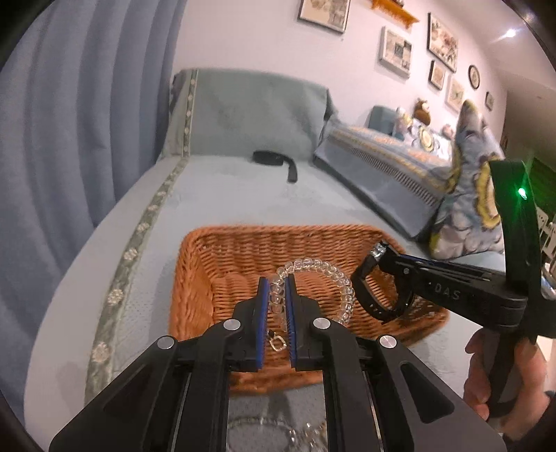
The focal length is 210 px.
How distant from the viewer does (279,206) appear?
0.495 metres

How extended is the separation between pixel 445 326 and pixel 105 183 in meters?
0.819

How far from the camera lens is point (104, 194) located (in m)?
0.442

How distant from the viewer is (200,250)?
0.797ft

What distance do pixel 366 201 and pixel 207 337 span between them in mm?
685

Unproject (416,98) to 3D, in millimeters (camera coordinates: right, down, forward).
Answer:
(1084, -1026, 1166)

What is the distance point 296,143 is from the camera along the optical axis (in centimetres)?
99.6

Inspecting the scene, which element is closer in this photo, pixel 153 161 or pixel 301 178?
pixel 301 178

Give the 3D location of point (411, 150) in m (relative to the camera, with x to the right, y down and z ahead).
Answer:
(0.453, -0.268, 0.584)

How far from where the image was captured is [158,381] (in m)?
0.046

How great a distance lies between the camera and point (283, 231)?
0.909 ft

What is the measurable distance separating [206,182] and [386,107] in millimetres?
1351

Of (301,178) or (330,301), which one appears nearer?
(330,301)

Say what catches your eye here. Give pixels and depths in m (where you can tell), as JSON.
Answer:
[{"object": "rectangular woven orange wicker basket", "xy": [195, 278], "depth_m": 0.203}, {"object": "clear beaded bracelet", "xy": [334, 278]}, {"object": "pale blue-green quilted bed cover", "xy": [222, 195], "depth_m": 0.513}, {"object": "black strap", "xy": [278, 161], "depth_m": 0.901}]

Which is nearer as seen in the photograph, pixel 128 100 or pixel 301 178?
pixel 128 100

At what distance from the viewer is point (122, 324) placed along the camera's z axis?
180mm

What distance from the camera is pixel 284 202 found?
20.59 inches

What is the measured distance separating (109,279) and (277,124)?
3.121 feet
